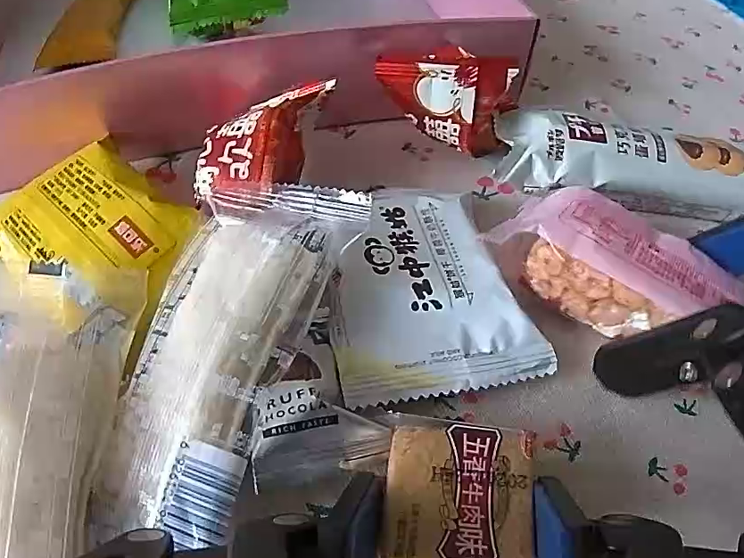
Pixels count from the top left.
**If the arm must grab whichever item is horizontally nearer the left edge of the image, which does it take, the grey biscuit packet seen at (x=640, y=158) or the yellow packet seen at (x=95, y=233)? Return JSON.**
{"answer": "the yellow packet"}

**From the camera's angle, does the yellow packet seen at (x=95, y=233) head right if it's pushed away from the brown beef-flavour snack packet seen at (x=457, y=514)? Return JSON.**
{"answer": "no"}

**To nest the white monkey-logo packet seen at (x=434, y=305) onto the orange packet seen at (x=91, y=24), which horizontal direction must the white monkey-logo packet seen at (x=434, y=305) move as the camera sees it: right or left? Return JSON.**
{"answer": "left"}

**If the camera pans right, does the grey biscuit packet seen at (x=640, y=158) leave the frame later or earlier than whatever is at the centre right now? Return JSON.**
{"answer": "later"}

**If you removed whichever of the orange packet seen at (x=91, y=24) or the pink packet seen at (x=595, y=269) is further right in the image, which would remain? Return JSON.**
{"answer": "the orange packet"}

**A helper must lay a rope straight from the camera to one object. Which requires the shortest rope, the grey biscuit packet seen at (x=640, y=158) or the brown beef-flavour snack packet seen at (x=457, y=514)? Return JSON.**
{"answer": "the brown beef-flavour snack packet"}

